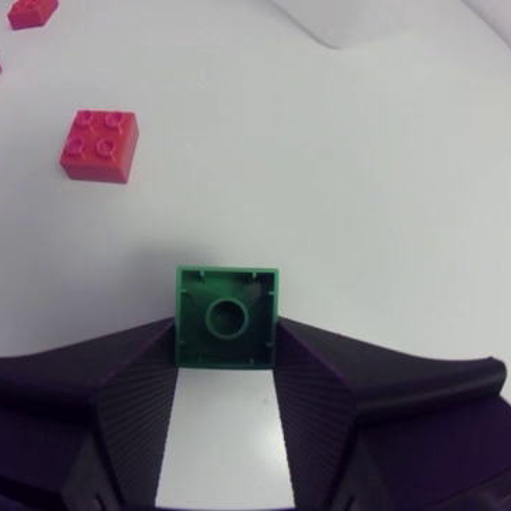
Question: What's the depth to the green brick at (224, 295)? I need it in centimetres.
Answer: Somewhere near 10.2 centimetres.

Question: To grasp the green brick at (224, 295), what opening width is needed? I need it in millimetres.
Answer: I'd estimate 31 millimetres.

